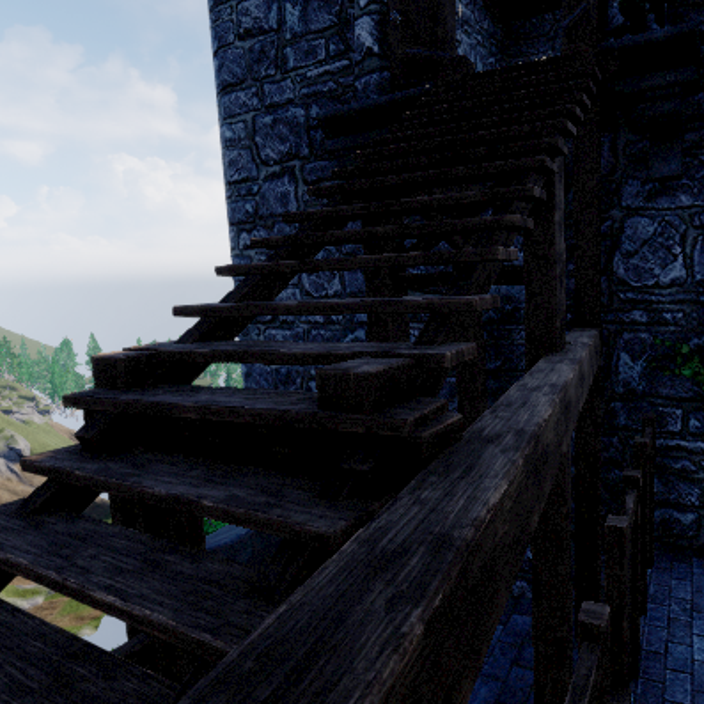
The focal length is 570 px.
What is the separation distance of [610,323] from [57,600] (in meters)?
78.7

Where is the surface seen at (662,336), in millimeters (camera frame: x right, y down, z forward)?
(3452, -170, 5900)

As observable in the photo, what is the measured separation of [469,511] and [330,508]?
0.56 metres

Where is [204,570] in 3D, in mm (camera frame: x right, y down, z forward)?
(-462, 708, 1899)

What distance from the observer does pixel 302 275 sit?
899 cm

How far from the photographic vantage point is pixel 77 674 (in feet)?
5.82

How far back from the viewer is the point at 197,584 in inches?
71.3

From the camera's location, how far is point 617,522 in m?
3.33

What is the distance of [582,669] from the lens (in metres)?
2.25

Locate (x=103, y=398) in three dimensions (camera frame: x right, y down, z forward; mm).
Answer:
(-1078, 210, 2685)

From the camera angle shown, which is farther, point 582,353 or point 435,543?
point 582,353

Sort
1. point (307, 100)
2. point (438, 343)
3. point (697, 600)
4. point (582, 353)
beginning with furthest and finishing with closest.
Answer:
1. point (307, 100)
2. point (697, 600)
3. point (582, 353)
4. point (438, 343)

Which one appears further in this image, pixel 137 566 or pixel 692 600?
pixel 692 600

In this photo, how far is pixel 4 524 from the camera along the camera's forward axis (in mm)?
2475

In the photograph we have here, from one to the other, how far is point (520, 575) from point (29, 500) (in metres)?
6.42

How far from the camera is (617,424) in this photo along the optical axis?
20.7 feet

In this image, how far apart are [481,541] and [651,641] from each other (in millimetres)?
4555

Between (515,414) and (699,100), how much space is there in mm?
5017

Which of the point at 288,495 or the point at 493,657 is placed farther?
the point at 493,657

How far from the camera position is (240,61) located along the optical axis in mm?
9172

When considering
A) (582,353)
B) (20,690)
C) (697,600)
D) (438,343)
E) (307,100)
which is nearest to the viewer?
(20,690)

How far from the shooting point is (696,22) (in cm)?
495

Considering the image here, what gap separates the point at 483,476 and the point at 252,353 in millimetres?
1305
